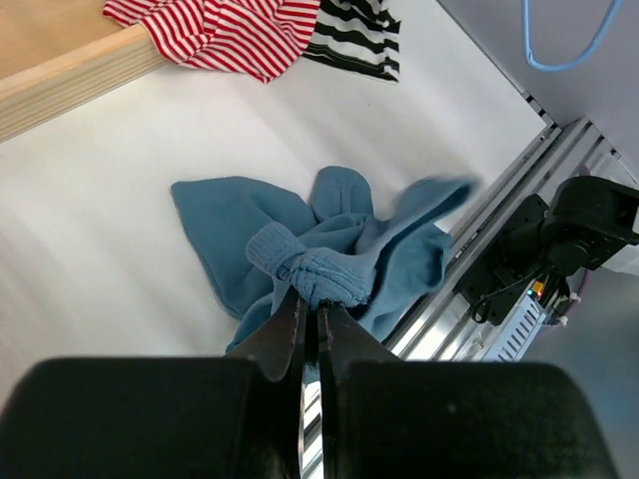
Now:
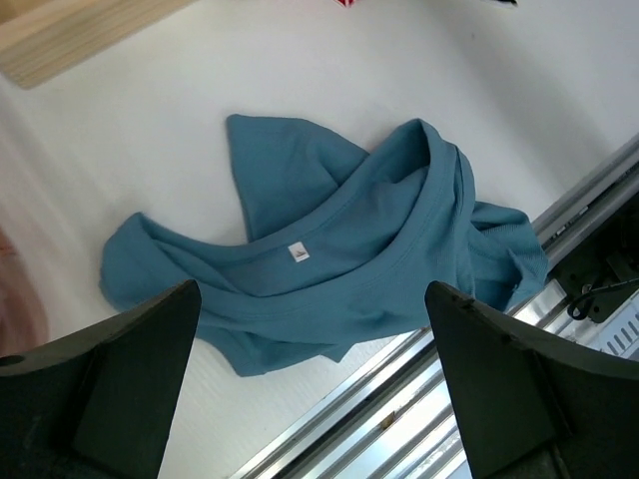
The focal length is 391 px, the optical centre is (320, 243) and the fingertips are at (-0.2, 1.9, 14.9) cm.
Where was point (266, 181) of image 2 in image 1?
[216, 233]
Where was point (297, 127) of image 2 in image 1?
[235, 184]
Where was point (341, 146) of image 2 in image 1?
[276, 193]
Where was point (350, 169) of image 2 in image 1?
[286, 212]
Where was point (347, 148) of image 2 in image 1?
[282, 194]
